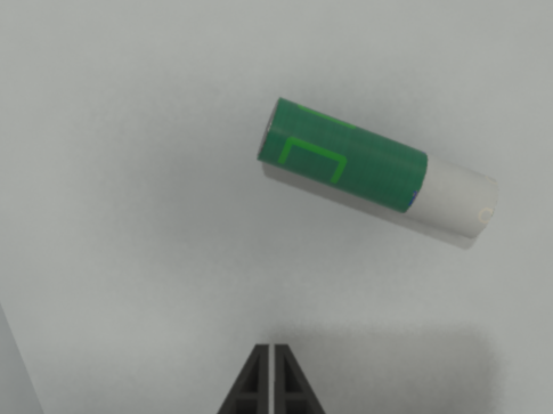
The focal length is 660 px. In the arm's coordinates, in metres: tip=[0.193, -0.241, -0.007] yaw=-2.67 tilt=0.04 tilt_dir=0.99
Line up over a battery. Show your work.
Battery: pixel (377, 169)
Where the gripper would land: (282, 206)
Error right in the picture ≈ 0.026 m
Error up in the picture ≈ 0.018 m
Picture right, in the arm's axes = (cos(yaw), sin(yaw)) = (cos(-2.67), sin(-2.67)) = (-0.891, -0.454)
Picture up, in the arm's axes = (-sin(yaw), cos(yaw)) = (0.454, -0.891)
Move = error right · picture right + error up · picture up = 0.026 · (-0.891, -0.454) + 0.018 · (0.454, -0.891) = (-0.015, -0.028) m
Target = tip + move = (0.193, -0.241) + (-0.015, -0.028) = (0.178, -0.269) m
Length of the move = √((-0.015)² + (-0.028)²) = 0.032 m
Lined up before the move (within 0.02 m)? 0.032 ≥ 0.02, so no
